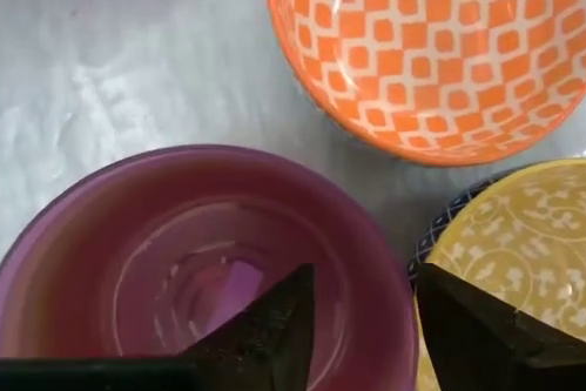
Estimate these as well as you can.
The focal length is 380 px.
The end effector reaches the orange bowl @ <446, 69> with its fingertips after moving 4 cm right, 6 cm up and 9 cm forward.
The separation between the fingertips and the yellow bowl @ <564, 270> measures 13 cm.
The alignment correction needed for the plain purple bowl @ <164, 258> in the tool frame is 6 cm left and 0 cm up.
